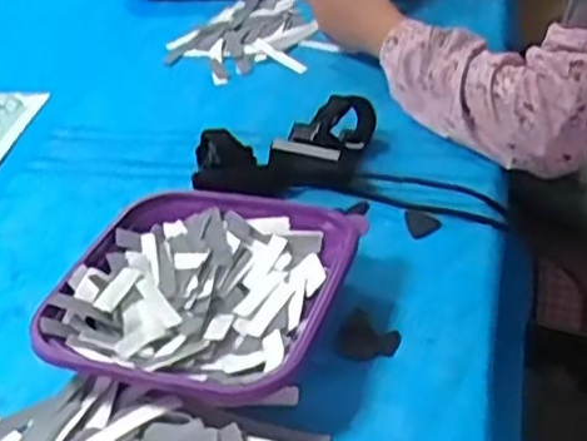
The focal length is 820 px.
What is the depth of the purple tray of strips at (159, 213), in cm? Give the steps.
Endpoints: (32, 347), (367, 224)
True span ≈ 24.0 cm
Span in pixels = √((367 − 32)² + (347 − 224)²) = 357 px
Distance = focal length × true span ÷ span in pixels = 820 × 24.0 ÷ 357 = 55.1 cm
